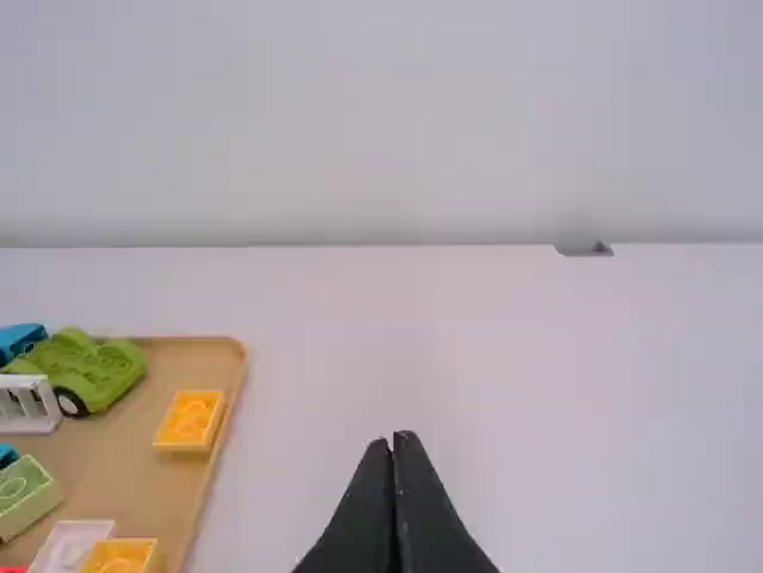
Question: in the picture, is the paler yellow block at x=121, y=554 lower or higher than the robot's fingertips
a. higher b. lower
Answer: b

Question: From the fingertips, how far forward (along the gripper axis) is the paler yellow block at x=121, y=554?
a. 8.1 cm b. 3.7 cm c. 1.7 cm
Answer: a

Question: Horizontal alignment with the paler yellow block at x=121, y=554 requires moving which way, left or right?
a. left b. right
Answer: a

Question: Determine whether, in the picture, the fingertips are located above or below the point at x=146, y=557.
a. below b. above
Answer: b

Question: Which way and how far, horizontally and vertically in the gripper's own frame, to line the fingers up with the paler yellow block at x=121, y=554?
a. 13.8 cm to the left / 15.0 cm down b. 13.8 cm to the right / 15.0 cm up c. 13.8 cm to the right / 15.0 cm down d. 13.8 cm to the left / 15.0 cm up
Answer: a

